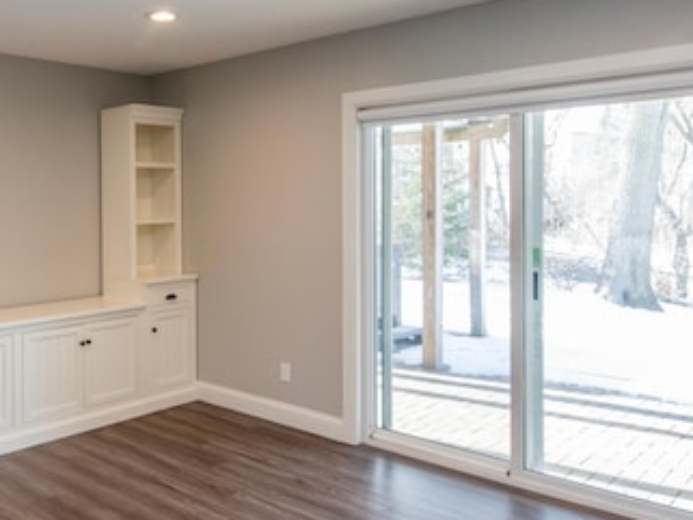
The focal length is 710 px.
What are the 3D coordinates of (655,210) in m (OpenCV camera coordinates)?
(1.38, -0.23, 3.59)

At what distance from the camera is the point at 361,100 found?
428 centimetres

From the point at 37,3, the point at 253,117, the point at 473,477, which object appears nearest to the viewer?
the point at 37,3

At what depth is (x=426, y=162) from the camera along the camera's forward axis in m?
4.27

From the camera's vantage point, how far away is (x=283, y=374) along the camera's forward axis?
15.7 feet

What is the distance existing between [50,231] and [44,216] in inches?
4.7

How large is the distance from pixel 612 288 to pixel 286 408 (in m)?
2.14

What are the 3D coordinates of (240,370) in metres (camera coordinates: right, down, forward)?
(-0.77, 0.78, 4.99)

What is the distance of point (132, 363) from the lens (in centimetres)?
476

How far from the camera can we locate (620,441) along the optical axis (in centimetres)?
382

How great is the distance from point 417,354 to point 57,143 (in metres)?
2.84

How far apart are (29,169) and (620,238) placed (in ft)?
11.8

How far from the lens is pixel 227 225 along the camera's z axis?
5.00 metres

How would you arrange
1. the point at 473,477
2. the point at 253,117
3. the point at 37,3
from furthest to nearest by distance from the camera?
1. the point at 253,117
2. the point at 473,477
3. the point at 37,3

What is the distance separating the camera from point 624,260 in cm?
368

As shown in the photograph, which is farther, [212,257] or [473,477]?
[212,257]

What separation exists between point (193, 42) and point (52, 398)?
7.92ft

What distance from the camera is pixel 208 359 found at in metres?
5.18

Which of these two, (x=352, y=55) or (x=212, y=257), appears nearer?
(x=352, y=55)

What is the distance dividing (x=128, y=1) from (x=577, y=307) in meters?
2.71

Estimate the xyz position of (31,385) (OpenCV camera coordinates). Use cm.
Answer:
(-193, 77, 410)

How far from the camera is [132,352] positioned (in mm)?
4754
